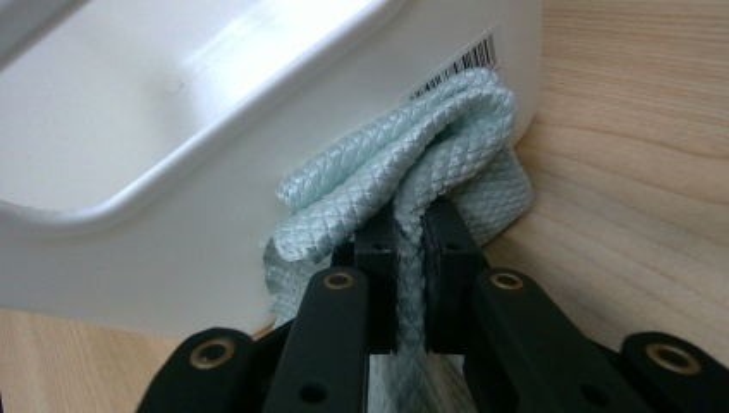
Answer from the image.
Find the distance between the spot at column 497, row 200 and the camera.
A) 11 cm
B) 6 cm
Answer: A) 11 cm
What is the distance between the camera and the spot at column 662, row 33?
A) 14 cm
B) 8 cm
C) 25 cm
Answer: A) 14 cm
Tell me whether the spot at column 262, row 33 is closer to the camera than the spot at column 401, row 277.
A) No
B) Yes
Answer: A) No
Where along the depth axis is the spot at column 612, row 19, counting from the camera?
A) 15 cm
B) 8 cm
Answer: A) 15 cm
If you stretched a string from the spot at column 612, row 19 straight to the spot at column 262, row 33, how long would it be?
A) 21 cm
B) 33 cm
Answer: A) 21 cm
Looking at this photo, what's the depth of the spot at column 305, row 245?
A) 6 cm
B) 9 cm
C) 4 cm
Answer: B) 9 cm
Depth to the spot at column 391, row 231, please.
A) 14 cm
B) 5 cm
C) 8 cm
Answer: C) 8 cm
